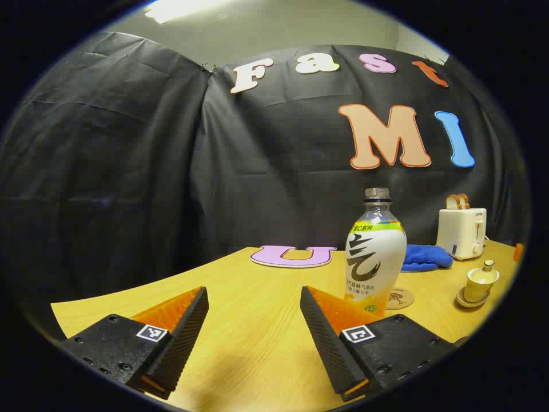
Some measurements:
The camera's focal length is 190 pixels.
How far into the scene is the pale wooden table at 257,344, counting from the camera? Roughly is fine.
About 187 mm.

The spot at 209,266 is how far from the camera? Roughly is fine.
About 532 mm.

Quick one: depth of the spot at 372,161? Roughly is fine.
About 615 mm.

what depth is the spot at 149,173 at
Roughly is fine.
About 609 mm.

